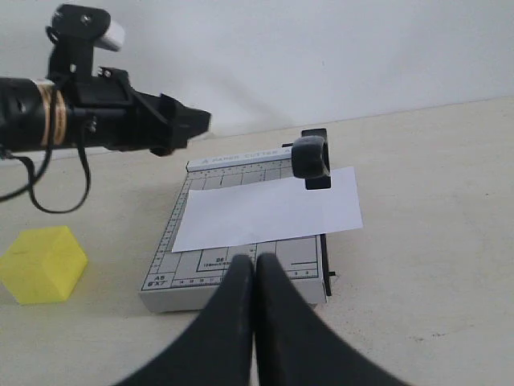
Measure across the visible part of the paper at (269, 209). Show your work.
True size ≈ 20.4 cm
Edges: (181, 223), (357, 197)
Size in the image = √((357 - 181)² + (223 - 197)²) = 178 px
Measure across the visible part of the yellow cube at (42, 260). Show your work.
True size ≈ 8.5 cm
Edges: (40, 229), (46, 302)
Size in the image = √((46 - 40)² + (302 - 229)²) = 73 px
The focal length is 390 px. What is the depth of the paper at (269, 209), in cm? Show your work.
Distance = focal length × true size / size in the image = 390 × 20.4 / 178 = 44.7 cm
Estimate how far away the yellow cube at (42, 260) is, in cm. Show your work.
Distance = focal length × true size / size in the image = 390 × 8.5 / 73 = 45.4 cm
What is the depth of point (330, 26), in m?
0.574
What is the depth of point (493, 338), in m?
0.315
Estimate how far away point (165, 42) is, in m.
0.612
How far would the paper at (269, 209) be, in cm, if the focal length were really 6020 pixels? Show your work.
Distance = focal length × true size / size in the image = 6020 × 20.4 / 178 = 689.9 cm
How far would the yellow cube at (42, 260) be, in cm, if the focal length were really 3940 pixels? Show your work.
Distance = focal length × true size / size in the image = 3940 × 8.5 / 73 = 458.8 cm
